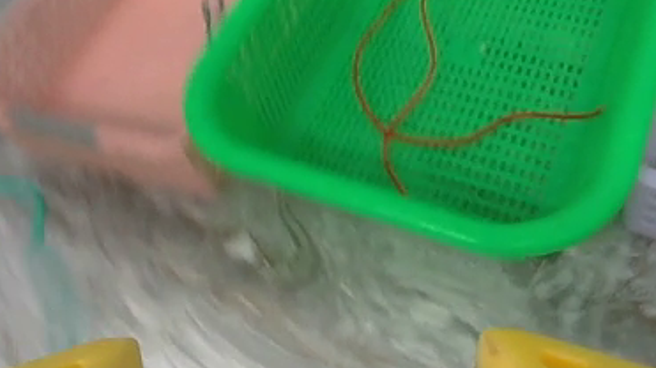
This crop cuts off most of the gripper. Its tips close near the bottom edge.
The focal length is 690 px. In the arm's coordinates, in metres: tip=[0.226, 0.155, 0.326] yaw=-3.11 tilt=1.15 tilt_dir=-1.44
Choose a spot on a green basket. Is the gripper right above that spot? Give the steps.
Green basket: pixel (262, 78)
Spot straight below the gripper: below the image
Offset right in the image ≈ -0.086 m
Offset up in the image ≈ 0.293 m
Image right, in the arm's axes = (cos(yaw), sin(yaw)) = (cos(-3.11), sin(-3.11)) = (-1.000, -0.032)
Image up, in the arm's axes = (-sin(yaw), cos(yaw)) = (0.032, -1.000)
Move = offset right · image right + offset up · image up = -0.086 · (-1.000, -0.032) + 0.293 · (0.032, -1.000) = (0.095, -0.290) m
New position = tip + move = (0.226, 0.155) + (0.095, -0.290) = (0.321, -0.135) m
Length of the move = √(0.095² + (-0.290)²) = 0.305 m
Lined up (within 0.02 m)? 0.305 ≥ 0.02, so no
